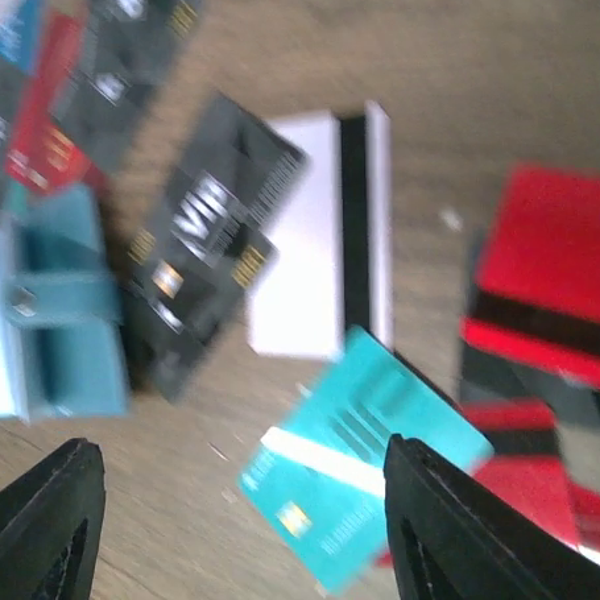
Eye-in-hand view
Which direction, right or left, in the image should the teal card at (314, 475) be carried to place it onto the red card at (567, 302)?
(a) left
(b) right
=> (b)
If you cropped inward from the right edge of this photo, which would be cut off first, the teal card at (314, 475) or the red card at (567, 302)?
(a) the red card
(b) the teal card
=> (a)
